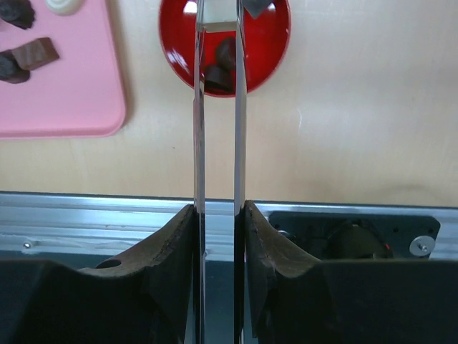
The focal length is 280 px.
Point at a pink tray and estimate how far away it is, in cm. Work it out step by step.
Position in the image: (72, 97)
Opposite edges: (60, 16), (63, 136)
Apparent span = √((63 − 60)² + (136 − 16)²) = 120 px
True span ≈ 11.8 cm
Depth = focal length × true span ÷ apparent span = 280 × 11.8 ÷ 120 = 27.5 cm
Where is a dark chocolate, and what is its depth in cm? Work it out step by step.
Position in the image: (225, 53)
Opposite edges: (225, 39), (225, 68)
Apparent span = 68 − 39 = 29 px
True span ≈ 2.5 cm
Depth = focal length × true span ÷ apparent span = 280 × 2.5 ÷ 29 = 24.1 cm
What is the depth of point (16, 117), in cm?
30.5
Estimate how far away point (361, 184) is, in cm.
31.9
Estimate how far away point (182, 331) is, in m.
0.094
